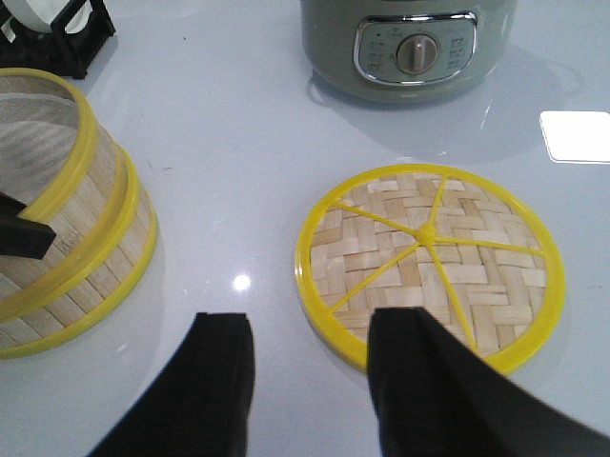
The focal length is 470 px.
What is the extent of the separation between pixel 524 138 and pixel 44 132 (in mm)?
476

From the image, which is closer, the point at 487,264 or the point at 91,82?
the point at 487,264

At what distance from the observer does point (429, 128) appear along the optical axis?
0.53m

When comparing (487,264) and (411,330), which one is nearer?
(411,330)

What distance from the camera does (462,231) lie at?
0.39 metres

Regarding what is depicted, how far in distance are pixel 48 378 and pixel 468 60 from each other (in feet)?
1.60

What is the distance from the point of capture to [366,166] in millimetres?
501

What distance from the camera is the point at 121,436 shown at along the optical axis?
2.69 inches

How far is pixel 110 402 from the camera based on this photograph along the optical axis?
1.191ft

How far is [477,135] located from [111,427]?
446mm

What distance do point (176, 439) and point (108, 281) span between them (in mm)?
359

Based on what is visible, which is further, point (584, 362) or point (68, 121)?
point (68, 121)

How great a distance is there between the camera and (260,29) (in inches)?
27.02

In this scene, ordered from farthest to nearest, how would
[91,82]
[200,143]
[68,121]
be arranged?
[91,82] → [200,143] → [68,121]

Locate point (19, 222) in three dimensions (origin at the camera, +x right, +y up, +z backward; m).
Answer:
(-0.175, -0.003, -0.294)

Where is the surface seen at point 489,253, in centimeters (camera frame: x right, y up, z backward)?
(15.2, -2.9, -38.2)

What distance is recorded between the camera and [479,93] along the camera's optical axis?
561mm

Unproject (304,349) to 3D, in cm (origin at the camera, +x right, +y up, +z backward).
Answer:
(0.2, -10.6, -37.8)

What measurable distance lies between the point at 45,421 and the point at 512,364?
1.146ft

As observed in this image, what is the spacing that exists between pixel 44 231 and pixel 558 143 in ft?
1.60

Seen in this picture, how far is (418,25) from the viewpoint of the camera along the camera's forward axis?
451mm

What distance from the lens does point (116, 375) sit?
0.38 metres

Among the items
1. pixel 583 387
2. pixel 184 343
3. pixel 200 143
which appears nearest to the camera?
pixel 184 343
